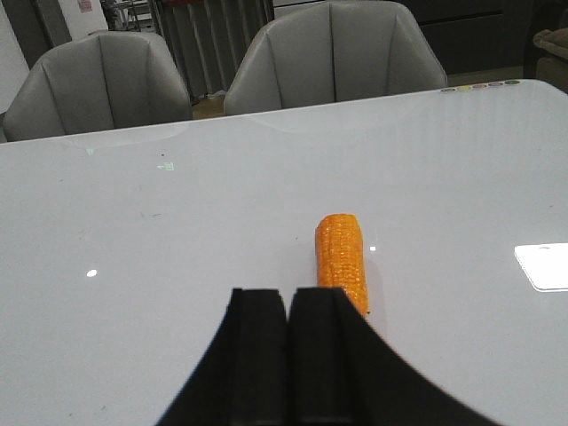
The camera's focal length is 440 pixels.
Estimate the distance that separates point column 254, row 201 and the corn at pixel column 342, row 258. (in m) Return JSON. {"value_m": 0.216}
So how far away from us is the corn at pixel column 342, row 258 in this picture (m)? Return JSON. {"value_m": 0.353}
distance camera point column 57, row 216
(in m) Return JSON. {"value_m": 0.595}
